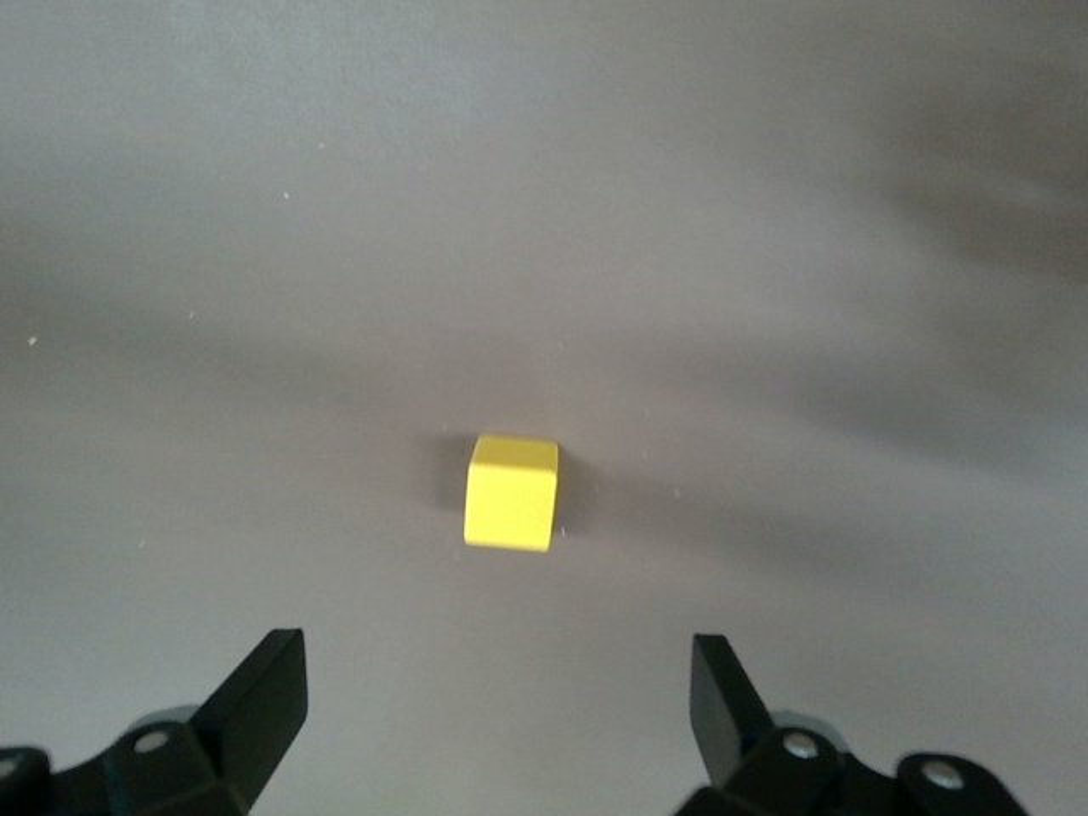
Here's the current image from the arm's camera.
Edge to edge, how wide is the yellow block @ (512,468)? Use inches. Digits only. 1.9
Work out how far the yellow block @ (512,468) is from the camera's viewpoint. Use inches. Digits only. 14.5
